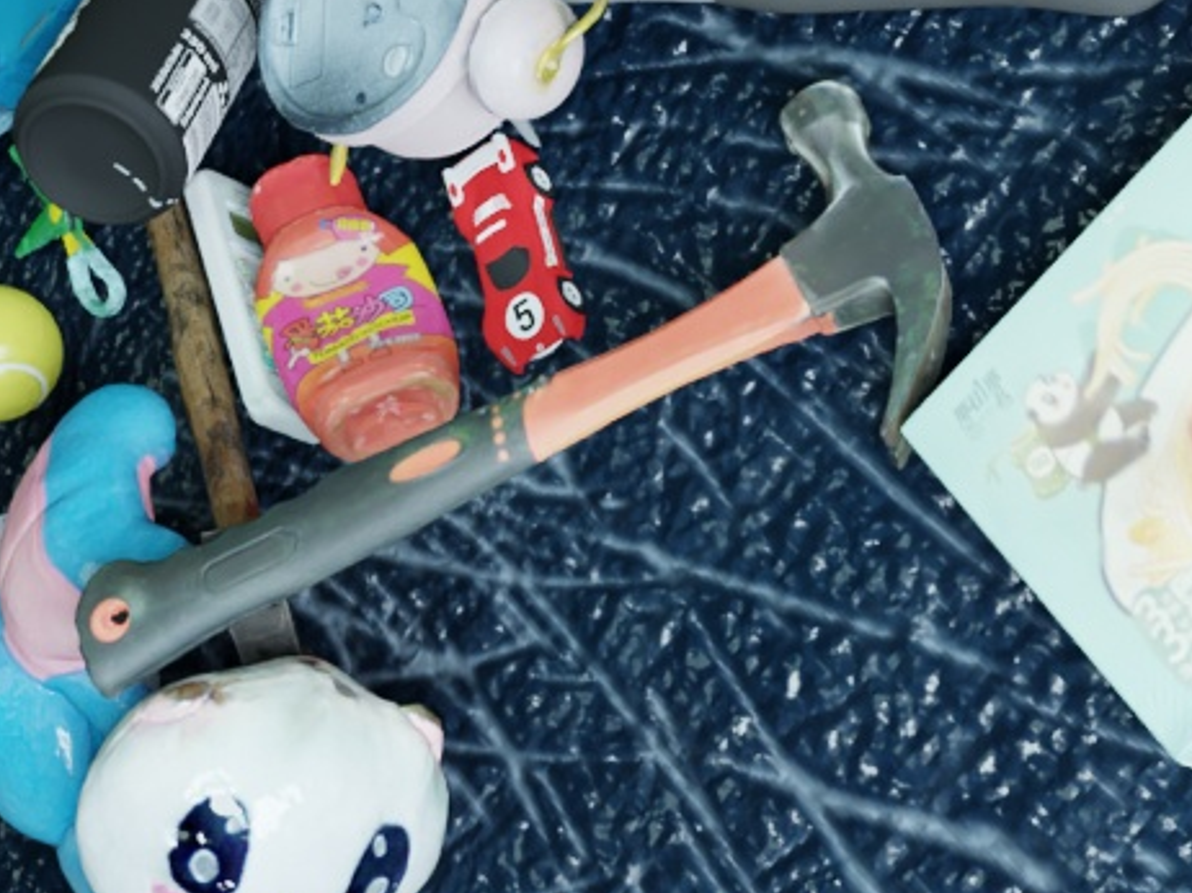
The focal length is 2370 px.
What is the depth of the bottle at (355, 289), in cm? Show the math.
Opposite edges: (282, 163), (406, 441)
Real size ≈ 12.5 cm
Size in pixels = √((406 - 282)² + (441 - 163)²) = 304 px
Depth = focal length × real size / size in pixels = 2370 × 12.5 / 304 = 97.5 cm
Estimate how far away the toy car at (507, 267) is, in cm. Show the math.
Opposite edges: (490, 134), (549, 354)
Real size ≈ 8.9 cm
Size in pixels = √((549 - 490)² + (354 - 134)²) = 228 px
Depth = focal length × real size / size in pixels = 2370 × 8.9 / 228 = 92.5 cm
